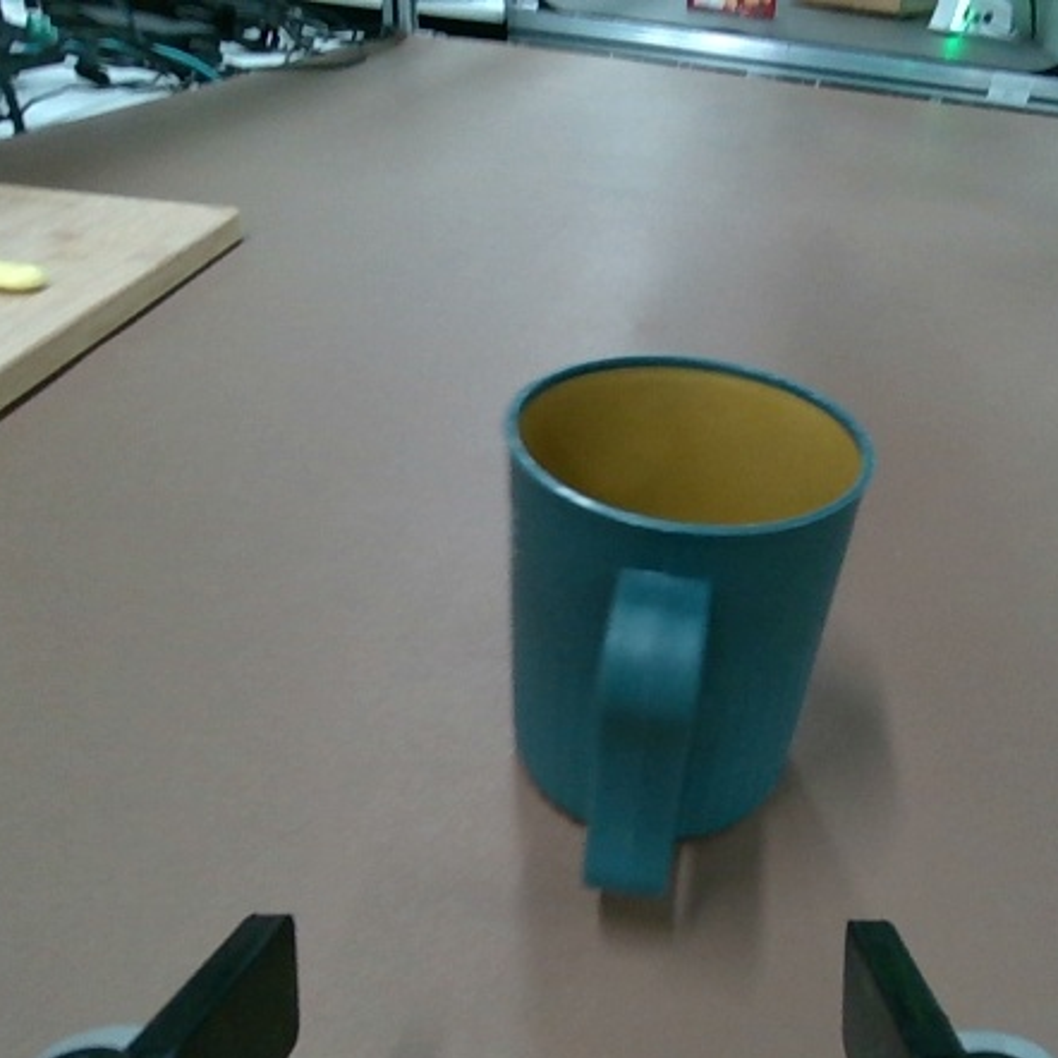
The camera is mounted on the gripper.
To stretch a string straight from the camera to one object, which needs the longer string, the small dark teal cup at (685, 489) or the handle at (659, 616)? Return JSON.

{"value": "the small dark teal cup"}

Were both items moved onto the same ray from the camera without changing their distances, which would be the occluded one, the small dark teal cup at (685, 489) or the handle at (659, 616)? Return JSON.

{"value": "the small dark teal cup"}

